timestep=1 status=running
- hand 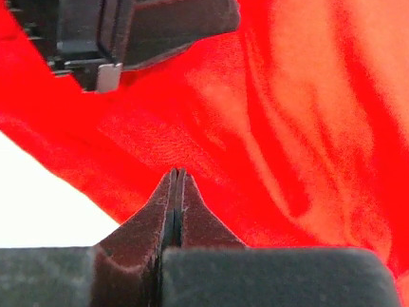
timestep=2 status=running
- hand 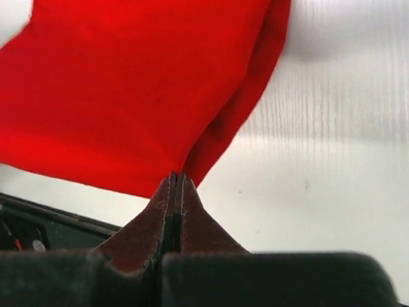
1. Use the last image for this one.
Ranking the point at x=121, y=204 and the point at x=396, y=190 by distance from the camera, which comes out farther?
the point at x=121, y=204
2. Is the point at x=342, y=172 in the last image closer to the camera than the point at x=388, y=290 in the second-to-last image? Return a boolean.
false
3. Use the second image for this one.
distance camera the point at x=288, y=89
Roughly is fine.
264 millimetres
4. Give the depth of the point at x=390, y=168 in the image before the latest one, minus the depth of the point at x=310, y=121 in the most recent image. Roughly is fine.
-86 millimetres
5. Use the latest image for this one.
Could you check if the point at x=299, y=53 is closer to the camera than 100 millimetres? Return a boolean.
false
